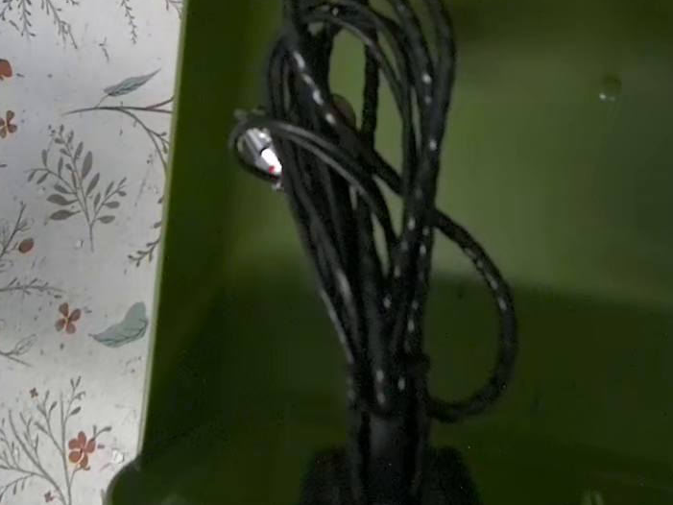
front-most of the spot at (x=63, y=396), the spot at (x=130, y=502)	spot at (x=130, y=502)
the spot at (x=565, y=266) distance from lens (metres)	0.162
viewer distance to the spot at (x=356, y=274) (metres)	0.091
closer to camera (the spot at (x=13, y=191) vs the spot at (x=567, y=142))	spot at (x=567, y=142)
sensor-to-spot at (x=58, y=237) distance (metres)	0.306
